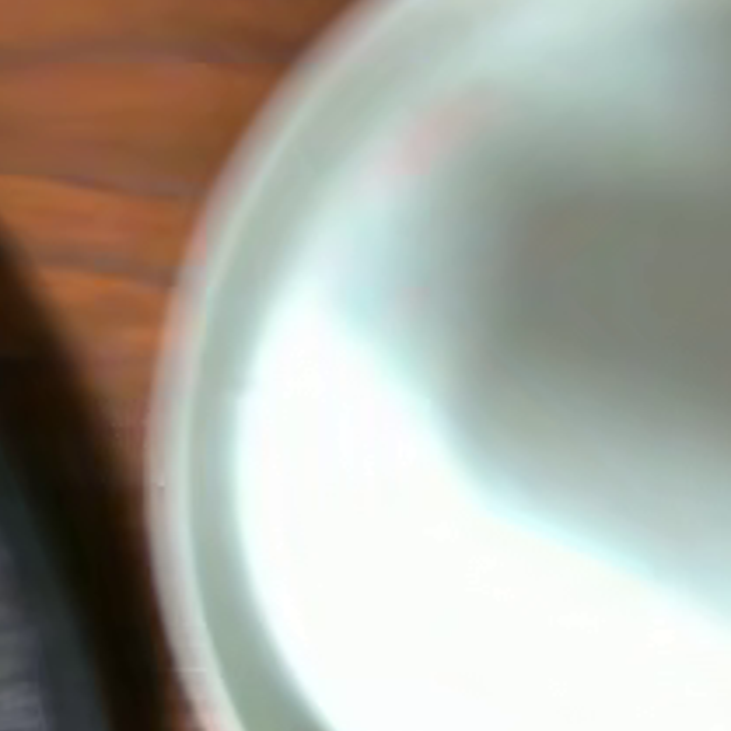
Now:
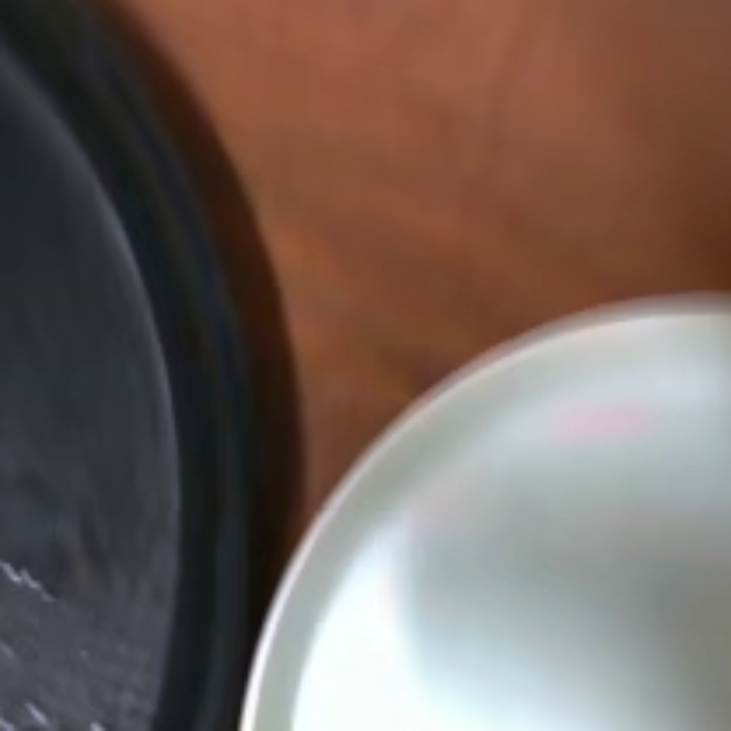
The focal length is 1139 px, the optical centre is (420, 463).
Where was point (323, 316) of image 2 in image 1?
[85, 260]
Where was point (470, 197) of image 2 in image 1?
[209, 32]
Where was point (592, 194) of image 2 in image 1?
out of view
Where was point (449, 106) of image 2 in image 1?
out of view
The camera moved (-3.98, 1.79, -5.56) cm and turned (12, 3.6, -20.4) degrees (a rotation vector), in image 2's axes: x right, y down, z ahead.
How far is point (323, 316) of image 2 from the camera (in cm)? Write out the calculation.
In image 1: (85, 260)
Lens distortion: small
With the camera's turn undone = (85, 260) rotated by (-12, -3.6, 20.4) degrees = (67, 379)
Parallax in x = 67 - 323 = -256 px
Pixels from centre = 67 - 420 = -353 px
Depth = (focal length × move right - pixels from centre × move ahead) / parallax = (1139 × (-3.98) - (-353) × (-5.56)) / (-256) = (-4533.22 - 1962.68) / (-256) = -6495.9 / (-256) = 25.4 cm
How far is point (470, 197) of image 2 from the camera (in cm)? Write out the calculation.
In image 1: (209, 32)
Lens distortion: small
With the camera's turn undone = (209, 32) rotated by (-12, -3.6, 20.4) degrees = (266, 226)
Parallax in x = 266 - 470 = -204 px
Pixels from centre = 266 - 420 = -154 px
Depth = (focal length × move right - pixels from centre × move ahead) / parallax = (1139 × (-3.98) - (-154) × (-5.56)) / (-204) = (-4533.22 - 856.24) / (-204) = -5389.46 / (-204) = 26.4 cm
